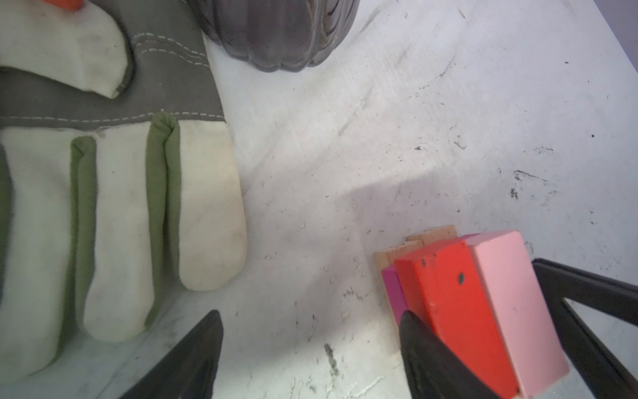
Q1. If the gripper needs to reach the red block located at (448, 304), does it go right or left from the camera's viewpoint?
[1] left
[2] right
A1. 2

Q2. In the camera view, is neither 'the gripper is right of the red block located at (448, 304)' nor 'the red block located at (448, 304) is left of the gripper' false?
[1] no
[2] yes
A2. 1

